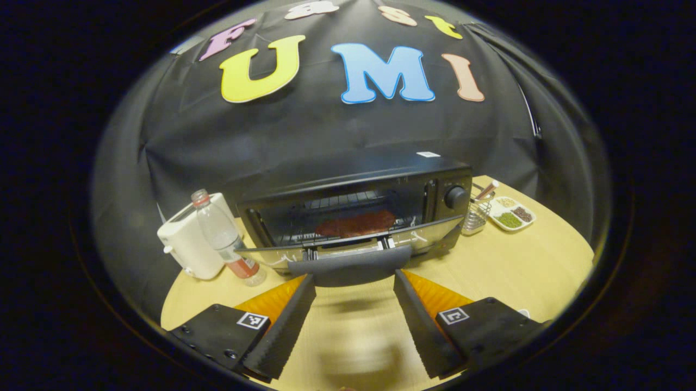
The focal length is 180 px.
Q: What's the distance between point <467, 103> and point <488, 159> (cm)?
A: 35.2 centimetres
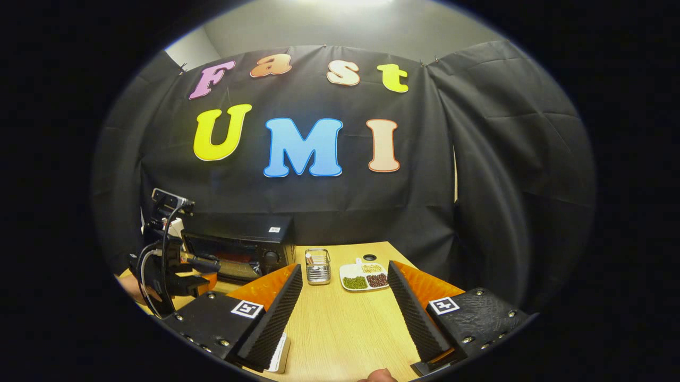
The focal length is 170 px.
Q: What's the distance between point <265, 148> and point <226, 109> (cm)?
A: 35.0 centimetres
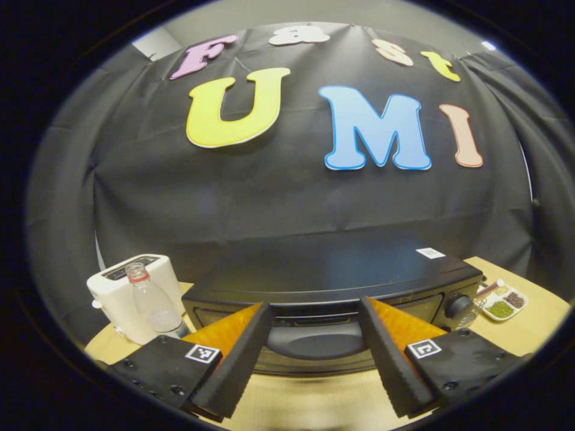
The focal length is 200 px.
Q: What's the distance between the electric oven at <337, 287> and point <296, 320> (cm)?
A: 5.5 centimetres
